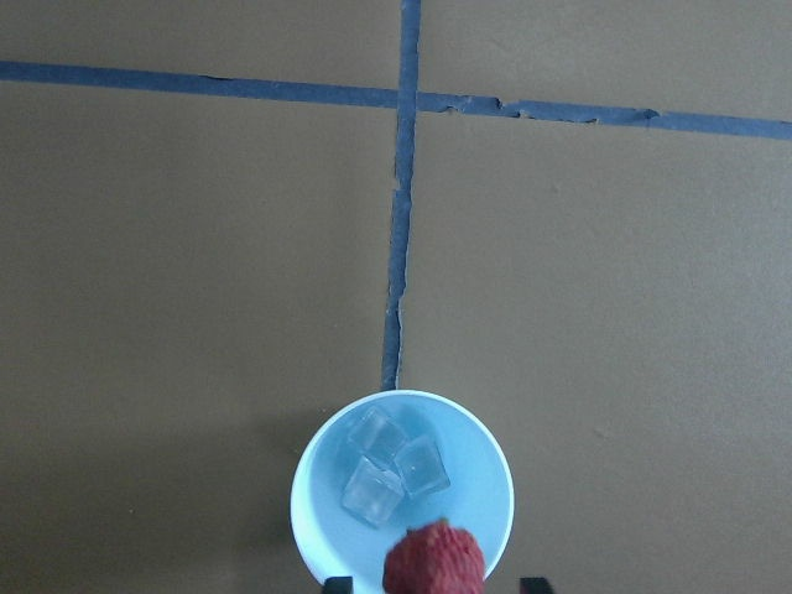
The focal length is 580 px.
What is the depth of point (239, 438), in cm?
27.9
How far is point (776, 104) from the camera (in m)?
0.31
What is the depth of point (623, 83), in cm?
30.2
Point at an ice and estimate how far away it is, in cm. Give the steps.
Position in the image: (373, 494)
Edges: (349, 480), (397, 506)
Size in the image = sqrt((397 - 349)^2 + (506 - 480)^2) = 55 px
Real size ≈ 2.5 cm
Depth = focal length * real size / size in the image = 580 * 2.5 / 55 = 26.4 cm
